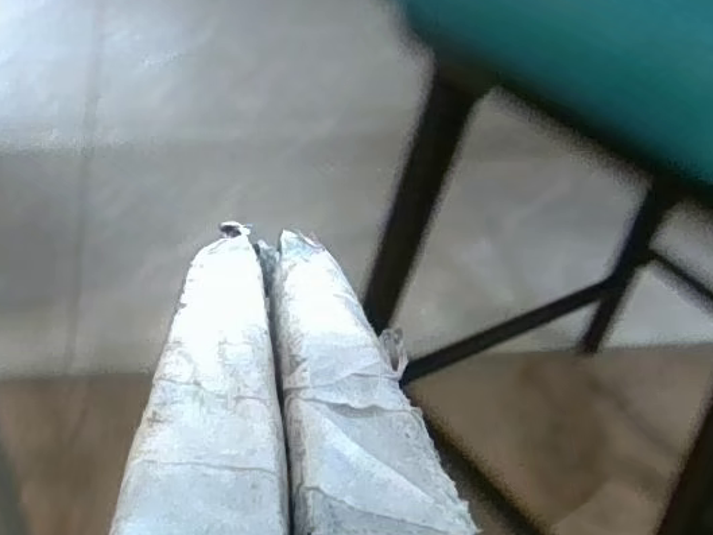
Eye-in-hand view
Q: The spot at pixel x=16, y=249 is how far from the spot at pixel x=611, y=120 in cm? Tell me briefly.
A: My estimate is 94 centimetres.
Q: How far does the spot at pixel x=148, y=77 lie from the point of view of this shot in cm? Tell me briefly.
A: Roughly 161 centimetres from the viewpoint.
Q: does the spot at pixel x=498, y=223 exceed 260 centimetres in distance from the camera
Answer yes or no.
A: No.
